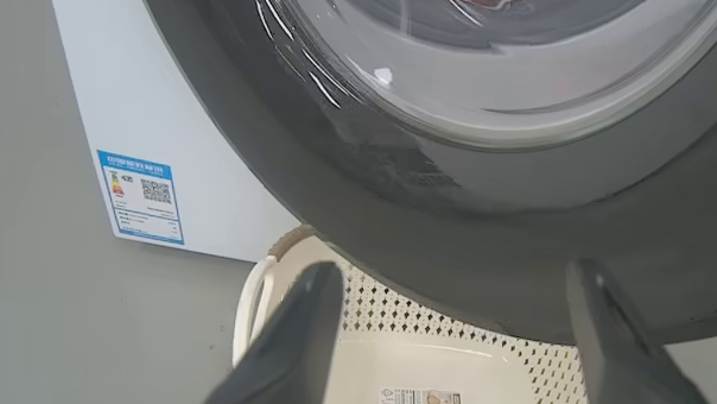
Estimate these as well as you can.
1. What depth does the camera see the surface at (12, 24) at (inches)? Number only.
34.9
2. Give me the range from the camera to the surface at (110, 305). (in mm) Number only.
606
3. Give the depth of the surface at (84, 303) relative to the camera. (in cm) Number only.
60.4
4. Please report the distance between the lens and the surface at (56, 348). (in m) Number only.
0.568
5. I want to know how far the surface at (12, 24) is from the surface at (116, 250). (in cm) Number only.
45.5
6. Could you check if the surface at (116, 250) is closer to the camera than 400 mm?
no
